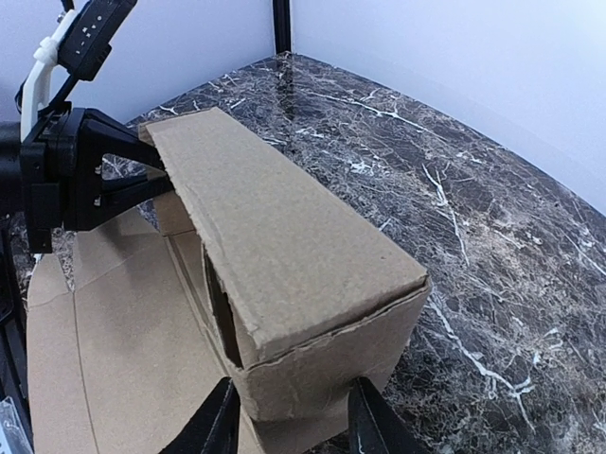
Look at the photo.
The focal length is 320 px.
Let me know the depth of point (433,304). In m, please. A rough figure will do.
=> 0.30 m.
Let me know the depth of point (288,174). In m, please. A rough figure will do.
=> 0.13 m.
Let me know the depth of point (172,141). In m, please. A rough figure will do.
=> 0.16 m.
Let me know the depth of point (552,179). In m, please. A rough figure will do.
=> 0.42 m.
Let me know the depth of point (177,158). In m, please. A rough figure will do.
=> 0.14 m.
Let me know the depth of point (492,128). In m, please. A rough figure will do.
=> 0.49 m.
